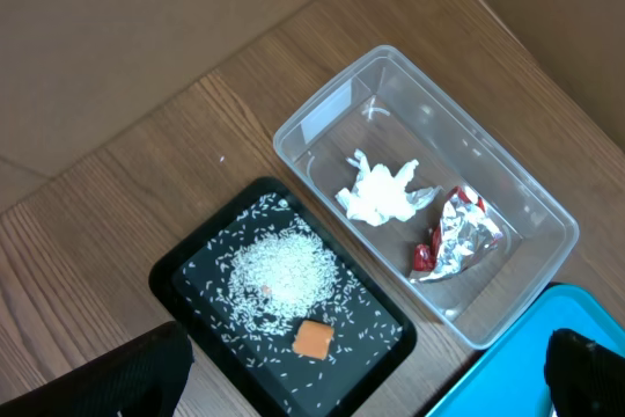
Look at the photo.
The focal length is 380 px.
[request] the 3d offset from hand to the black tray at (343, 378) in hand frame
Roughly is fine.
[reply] To bring the fingertips to the black tray, the gripper must move 0.03 m to the left, 0.31 m down and 0.24 m forward.
